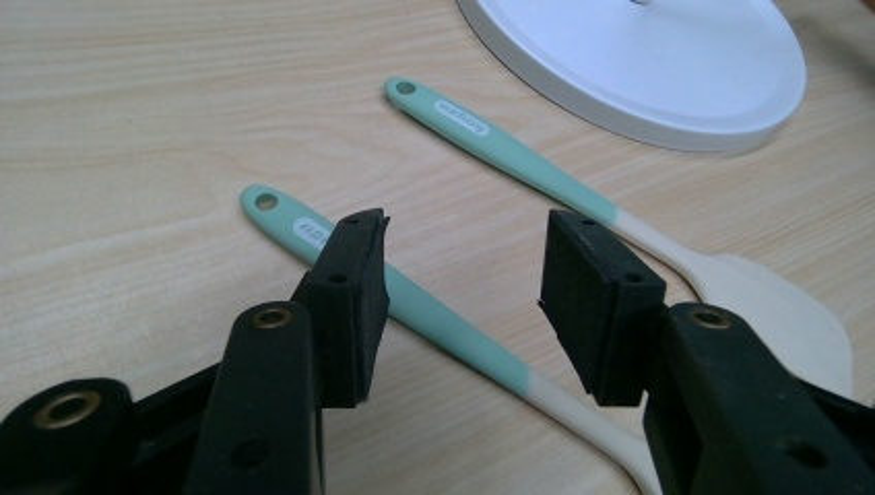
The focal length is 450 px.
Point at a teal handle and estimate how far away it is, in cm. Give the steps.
Pixel: (465, 128)
Opposite edges: (386, 81), (614, 218)
Apparent size = √((614 − 386)² + (218 − 81)²) = 266 px
Real size ≈ 10.6 cm
Depth = focal length × real size / apparent size = 450 × 10.6 / 266 = 17.9 cm
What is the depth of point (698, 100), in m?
0.22
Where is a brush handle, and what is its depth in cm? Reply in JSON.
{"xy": [289, 221], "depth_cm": 14.3}
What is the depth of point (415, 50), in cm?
20.4
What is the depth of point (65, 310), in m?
0.12
